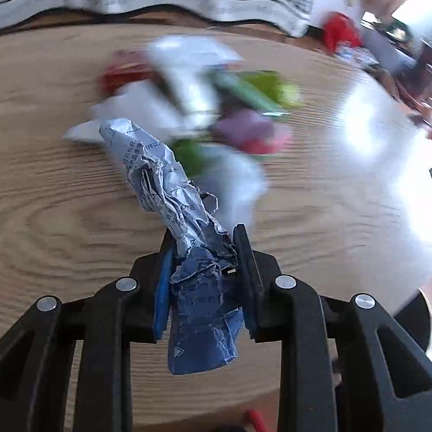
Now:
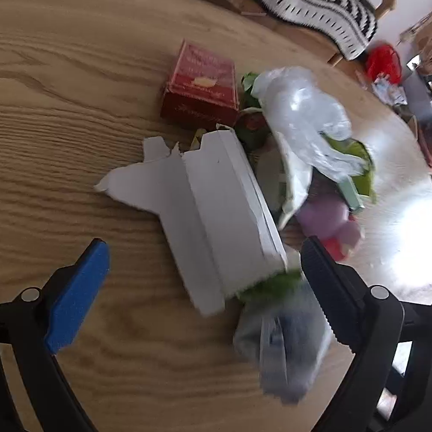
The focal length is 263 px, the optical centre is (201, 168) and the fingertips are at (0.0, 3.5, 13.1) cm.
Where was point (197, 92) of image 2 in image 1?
[122, 70]
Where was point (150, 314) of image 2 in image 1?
[115, 209]
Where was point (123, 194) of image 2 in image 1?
[81, 136]
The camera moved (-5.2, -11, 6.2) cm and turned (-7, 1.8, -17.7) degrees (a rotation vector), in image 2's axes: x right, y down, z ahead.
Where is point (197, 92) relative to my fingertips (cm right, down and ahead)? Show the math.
In image 1: (122, 70)
Lens distortion: too large to triangulate
Depth: about 19.4 cm
Right of the camera: about -0.3 cm
Down from the camera: about -5.8 cm
Offset = (right, down, depth) - fingertips = (-0.3, -5.8, 19.4) - (0.0, 3.5, 13.1) = (-0.3, -9.3, 6.3) cm
Is that point where the fingertips would close? no
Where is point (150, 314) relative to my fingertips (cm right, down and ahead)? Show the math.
In image 1: (115, 209)
Lens distortion: too large to triangulate
Depth: about 15.1 cm
Right of the camera: about -3.4 cm
Down from the camera: about 9.5 cm
Offset = (right, down, depth) - fingertips = (-3.4, 9.5, 15.1) - (0.0, 3.5, 13.1) = (-3.4, 6.0, 2.0) cm
Is that point where the fingertips would close? no
